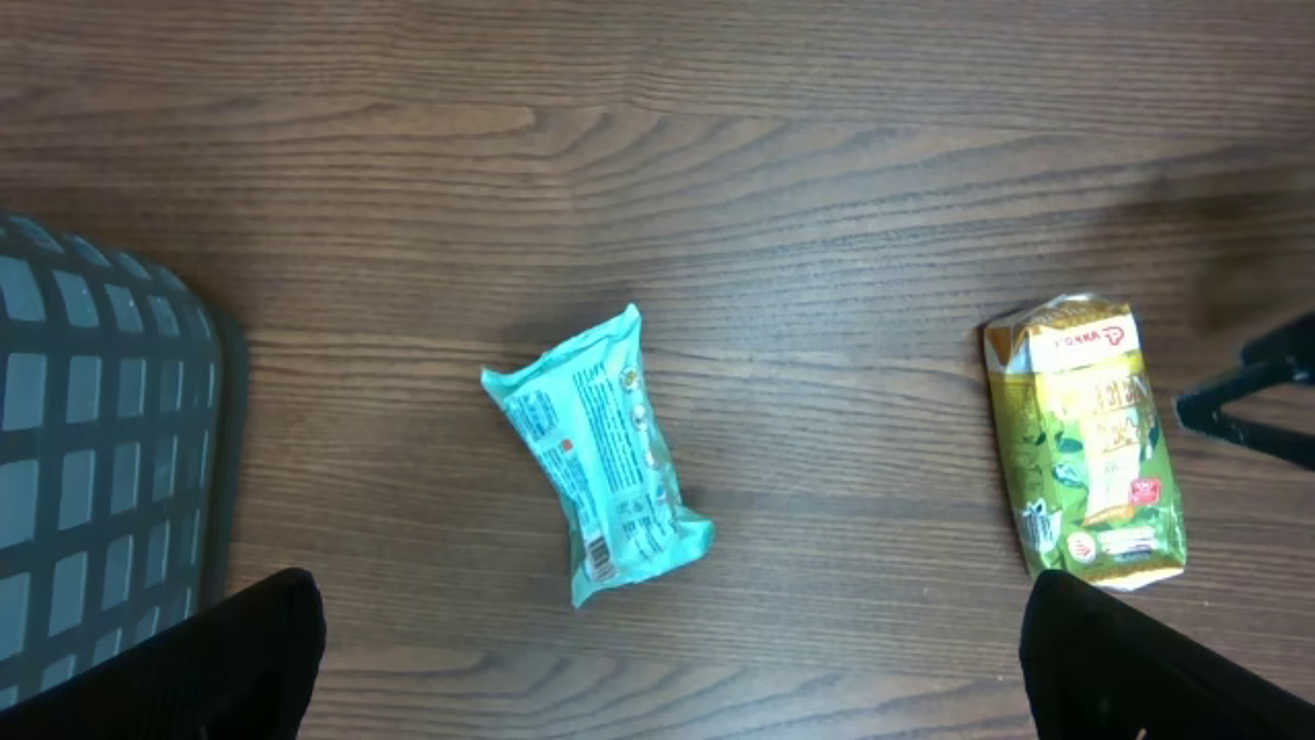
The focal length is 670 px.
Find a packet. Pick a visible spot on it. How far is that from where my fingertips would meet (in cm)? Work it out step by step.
Where the fingertips would meet: pixel (654, 608), depth ~ 9.5 cm
Packet: pixel (572, 401), depth ~ 31.5 cm
Ahead = object depth - fingertip depth = 31.5 - 9.5 = 22.0 cm
Right of the fingertips ~ -4.1 cm
Down from the fingertips ~ -2.0 cm
Distance = sqrt(ahead**2 + right**2 + down**2) = sqrt(22.0**2 + (-4.1)**2 + (-2.0)**2) = 22.5 cm
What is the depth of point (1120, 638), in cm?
7.1
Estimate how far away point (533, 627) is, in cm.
34.6
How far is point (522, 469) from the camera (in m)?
0.346
